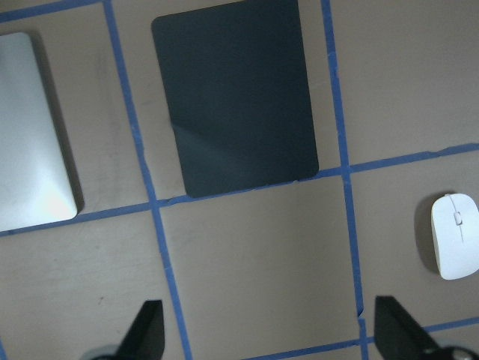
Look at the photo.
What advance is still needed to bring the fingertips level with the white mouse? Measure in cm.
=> about 26.1 cm
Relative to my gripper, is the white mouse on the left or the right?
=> right
